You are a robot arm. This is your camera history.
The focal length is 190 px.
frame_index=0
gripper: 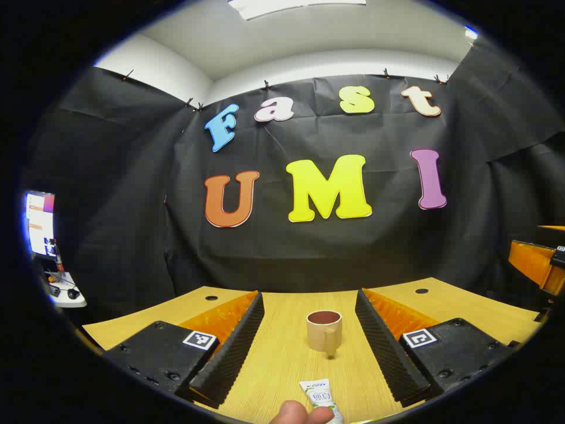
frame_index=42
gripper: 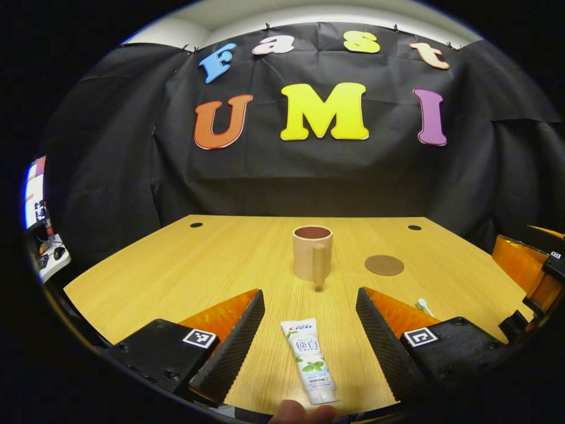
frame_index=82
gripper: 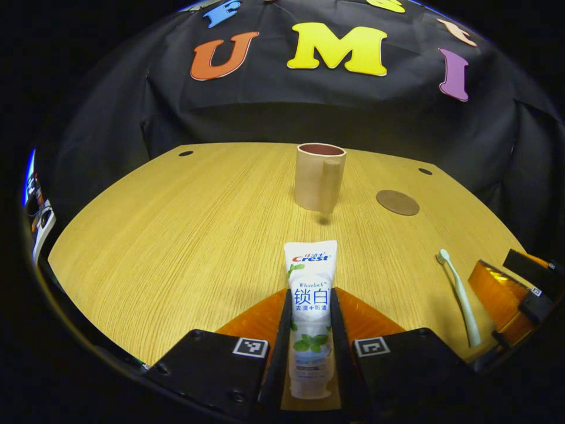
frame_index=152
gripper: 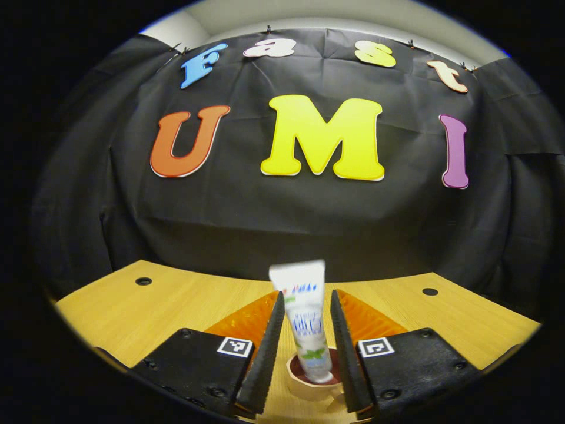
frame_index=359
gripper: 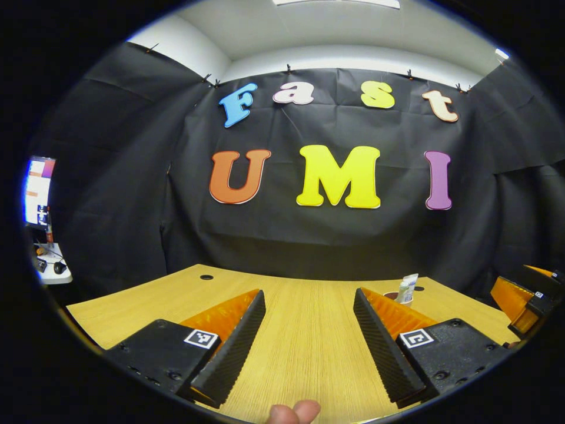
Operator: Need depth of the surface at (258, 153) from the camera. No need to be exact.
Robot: About 69 cm.
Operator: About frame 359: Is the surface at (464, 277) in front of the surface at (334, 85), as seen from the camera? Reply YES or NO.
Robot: YES.
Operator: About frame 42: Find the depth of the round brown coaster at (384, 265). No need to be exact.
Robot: About 32 cm.
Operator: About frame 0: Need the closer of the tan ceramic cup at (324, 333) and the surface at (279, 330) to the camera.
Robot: The tan ceramic cup at (324, 333).
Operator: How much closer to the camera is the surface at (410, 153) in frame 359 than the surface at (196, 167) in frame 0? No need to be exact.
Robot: 36 cm.
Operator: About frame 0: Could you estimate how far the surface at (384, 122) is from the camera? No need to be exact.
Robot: About 70 cm.
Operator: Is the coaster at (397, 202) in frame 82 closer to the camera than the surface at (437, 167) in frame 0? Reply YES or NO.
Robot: YES.
